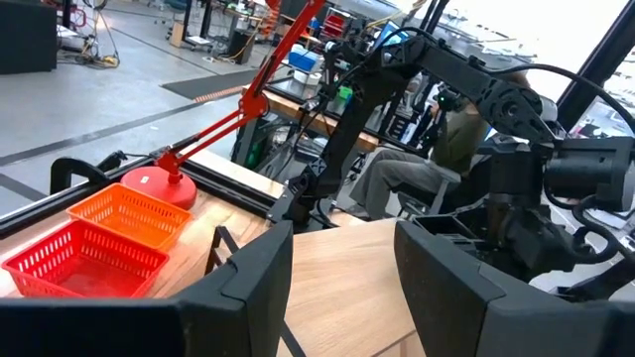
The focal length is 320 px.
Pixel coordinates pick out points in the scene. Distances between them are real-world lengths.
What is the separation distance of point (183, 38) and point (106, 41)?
1365mm

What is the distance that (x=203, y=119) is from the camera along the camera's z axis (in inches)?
131.18

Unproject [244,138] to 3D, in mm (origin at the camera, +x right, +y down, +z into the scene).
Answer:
(-467, -266, 2007)

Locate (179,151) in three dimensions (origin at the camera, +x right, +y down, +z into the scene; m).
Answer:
(-0.292, -0.062, 0.667)

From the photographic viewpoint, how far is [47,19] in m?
2.825

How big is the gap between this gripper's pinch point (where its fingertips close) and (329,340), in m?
0.281

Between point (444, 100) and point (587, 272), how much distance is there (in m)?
0.325

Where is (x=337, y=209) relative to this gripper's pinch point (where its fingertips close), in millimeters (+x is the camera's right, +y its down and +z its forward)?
(37, 55, 717)

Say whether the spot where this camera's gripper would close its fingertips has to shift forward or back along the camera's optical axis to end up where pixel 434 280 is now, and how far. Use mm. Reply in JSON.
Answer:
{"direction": "back", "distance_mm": 31}

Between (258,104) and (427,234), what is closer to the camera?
(427,234)

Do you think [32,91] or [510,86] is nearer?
[510,86]

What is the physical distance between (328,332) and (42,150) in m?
2.463

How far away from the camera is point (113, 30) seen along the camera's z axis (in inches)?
192.96

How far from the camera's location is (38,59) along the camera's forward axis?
113.67 inches

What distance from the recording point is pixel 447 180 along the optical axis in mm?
1684

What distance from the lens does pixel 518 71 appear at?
1.485 feet

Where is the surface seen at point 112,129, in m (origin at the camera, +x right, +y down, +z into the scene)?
(-1.661, -0.414, 2.559)

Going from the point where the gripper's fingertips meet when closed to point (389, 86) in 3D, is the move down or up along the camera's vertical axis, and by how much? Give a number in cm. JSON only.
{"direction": "up", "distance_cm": 19.1}

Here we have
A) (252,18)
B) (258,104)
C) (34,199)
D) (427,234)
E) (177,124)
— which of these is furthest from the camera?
(252,18)

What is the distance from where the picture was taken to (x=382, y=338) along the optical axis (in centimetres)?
37.4

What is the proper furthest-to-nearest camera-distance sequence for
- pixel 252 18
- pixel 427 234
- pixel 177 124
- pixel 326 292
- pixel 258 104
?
pixel 252 18, pixel 177 124, pixel 258 104, pixel 326 292, pixel 427 234

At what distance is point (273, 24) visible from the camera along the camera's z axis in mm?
5806

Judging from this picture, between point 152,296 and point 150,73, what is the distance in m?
4.166

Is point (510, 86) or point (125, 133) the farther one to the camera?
point (125, 133)

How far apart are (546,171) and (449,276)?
14.72 inches

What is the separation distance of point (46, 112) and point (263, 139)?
5.644 ft

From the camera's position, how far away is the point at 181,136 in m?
2.839
